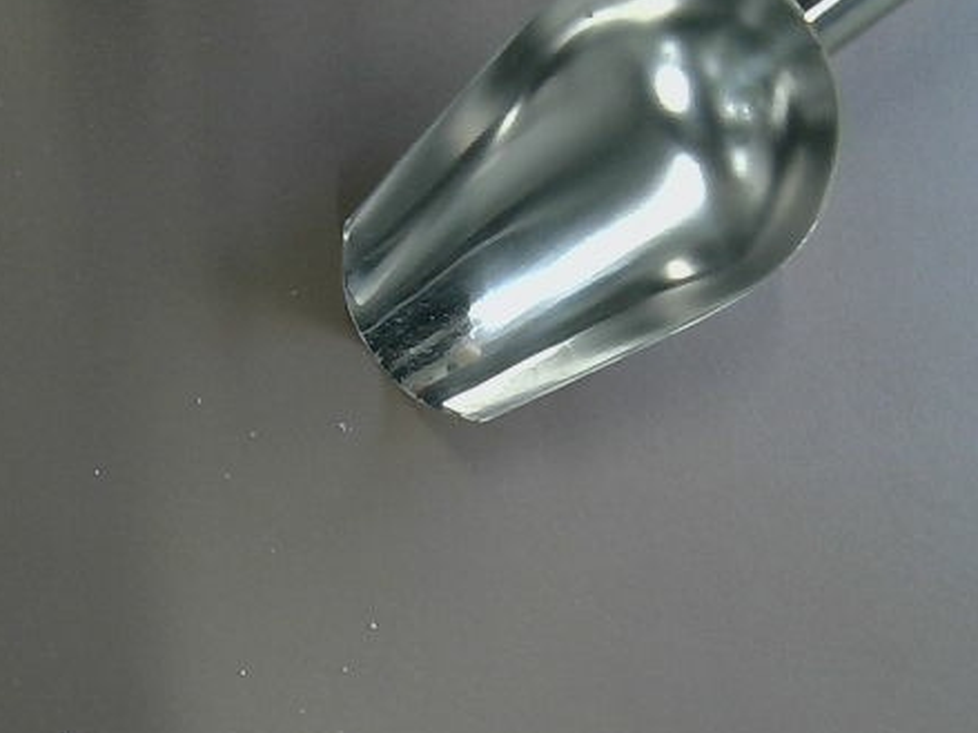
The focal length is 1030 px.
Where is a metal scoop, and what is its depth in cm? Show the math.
Pixel: (631, 165)
Endpoints: (517, 38), (758, 279)
Size in pixels = √((758 − 517)² + (279 − 38)²) = 341 px
Actual size ≈ 9.8 cm
Depth = focal length × actual size ÷ size in pixels = 1030 × 9.8 ÷ 341 = 29.6 cm
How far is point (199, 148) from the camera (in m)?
0.31
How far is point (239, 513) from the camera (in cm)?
31.6
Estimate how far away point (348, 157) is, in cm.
31.2
